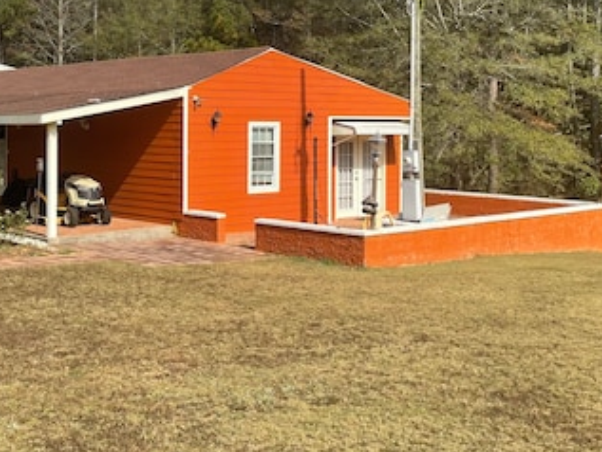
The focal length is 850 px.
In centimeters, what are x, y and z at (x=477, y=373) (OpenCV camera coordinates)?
(117, 97, 606)

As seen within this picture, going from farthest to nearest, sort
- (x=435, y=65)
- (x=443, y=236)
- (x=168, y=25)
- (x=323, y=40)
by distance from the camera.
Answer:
1. (x=168, y=25)
2. (x=323, y=40)
3. (x=435, y=65)
4. (x=443, y=236)

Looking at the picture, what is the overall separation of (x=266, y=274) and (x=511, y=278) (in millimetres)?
2903

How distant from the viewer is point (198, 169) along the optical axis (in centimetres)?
1375

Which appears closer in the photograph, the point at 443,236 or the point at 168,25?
the point at 443,236

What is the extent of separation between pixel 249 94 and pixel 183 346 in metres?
8.72

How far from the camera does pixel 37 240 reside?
11.8m

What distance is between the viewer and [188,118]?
13.5 m

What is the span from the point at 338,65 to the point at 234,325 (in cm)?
2027

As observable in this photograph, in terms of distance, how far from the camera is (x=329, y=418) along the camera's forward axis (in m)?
5.01

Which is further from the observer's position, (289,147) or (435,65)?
(435,65)

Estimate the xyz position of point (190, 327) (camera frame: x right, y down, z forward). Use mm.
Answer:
(-930, 849, 7162)

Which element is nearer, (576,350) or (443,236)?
(576,350)

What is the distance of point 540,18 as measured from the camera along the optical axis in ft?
79.1

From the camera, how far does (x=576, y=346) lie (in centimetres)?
695

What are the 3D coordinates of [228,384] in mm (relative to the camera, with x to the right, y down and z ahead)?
(-475, 1016, 5582)

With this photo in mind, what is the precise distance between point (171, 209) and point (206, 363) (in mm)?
7861

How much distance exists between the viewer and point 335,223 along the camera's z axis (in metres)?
16.2

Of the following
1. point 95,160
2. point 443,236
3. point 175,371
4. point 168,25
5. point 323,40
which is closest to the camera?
point 175,371

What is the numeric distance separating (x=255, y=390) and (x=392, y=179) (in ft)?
42.3

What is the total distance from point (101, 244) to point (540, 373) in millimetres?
7624

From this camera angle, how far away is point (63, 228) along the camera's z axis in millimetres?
12931

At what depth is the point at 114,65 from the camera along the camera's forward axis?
18.4 metres
